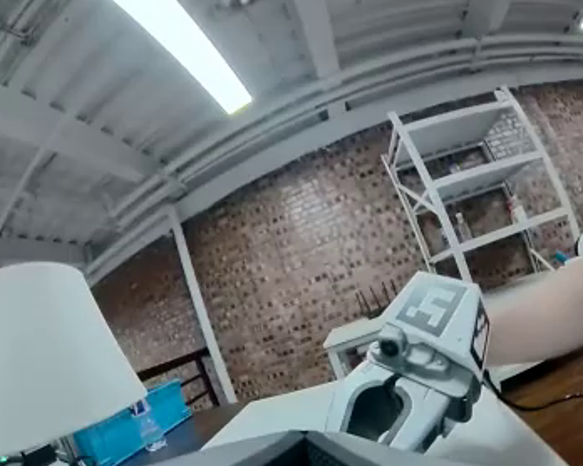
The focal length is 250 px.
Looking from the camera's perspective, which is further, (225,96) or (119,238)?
(119,238)

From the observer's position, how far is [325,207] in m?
2.39

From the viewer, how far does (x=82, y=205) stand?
8.080 ft

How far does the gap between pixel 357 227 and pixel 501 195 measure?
1361 millimetres

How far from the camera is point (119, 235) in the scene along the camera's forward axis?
3.13 m

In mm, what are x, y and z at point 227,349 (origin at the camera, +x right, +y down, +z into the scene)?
(-678, 1160, 2335)

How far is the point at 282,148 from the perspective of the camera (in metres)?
2.71

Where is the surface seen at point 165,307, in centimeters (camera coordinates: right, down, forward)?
(-150.2, 81.1, 270.3)

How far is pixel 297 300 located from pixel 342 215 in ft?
2.92

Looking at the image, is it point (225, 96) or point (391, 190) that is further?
point (391, 190)

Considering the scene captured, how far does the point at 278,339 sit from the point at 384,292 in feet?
3.52

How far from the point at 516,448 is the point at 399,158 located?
85.11 inches

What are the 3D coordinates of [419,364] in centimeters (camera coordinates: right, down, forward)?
(10.7, 10.3, 17.2)

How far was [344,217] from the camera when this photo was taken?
231.8cm

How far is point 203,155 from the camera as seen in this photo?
257.3 cm

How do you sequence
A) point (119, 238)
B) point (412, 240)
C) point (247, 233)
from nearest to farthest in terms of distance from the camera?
point (412, 240), point (247, 233), point (119, 238)

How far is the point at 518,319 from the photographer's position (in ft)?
0.70

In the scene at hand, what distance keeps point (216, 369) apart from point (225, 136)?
227.2cm

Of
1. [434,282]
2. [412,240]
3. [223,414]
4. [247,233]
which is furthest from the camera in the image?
[247,233]

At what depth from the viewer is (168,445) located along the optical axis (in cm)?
50.0

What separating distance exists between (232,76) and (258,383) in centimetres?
251.4

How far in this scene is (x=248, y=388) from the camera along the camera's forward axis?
85.49 inches

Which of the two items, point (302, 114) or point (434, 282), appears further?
point (302, 114)
